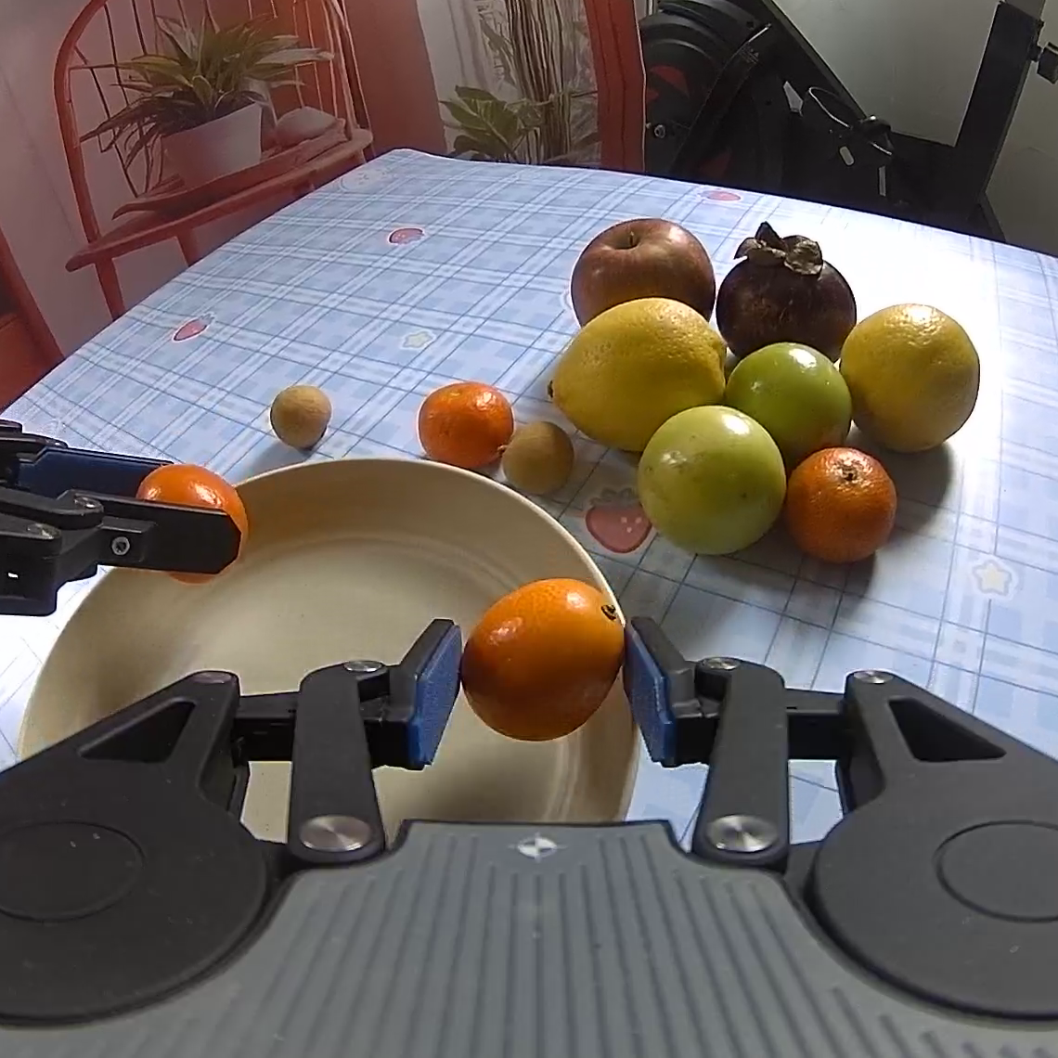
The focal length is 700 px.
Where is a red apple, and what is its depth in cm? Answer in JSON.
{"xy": [637, 260], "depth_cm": 27.1}
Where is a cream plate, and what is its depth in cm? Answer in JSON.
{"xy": [358, 553], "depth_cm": 23.9}
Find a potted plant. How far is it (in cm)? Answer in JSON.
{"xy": [199, 96], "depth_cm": 72.5}
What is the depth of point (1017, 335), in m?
0.293
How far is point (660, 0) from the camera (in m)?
1.011
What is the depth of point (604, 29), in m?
0.973
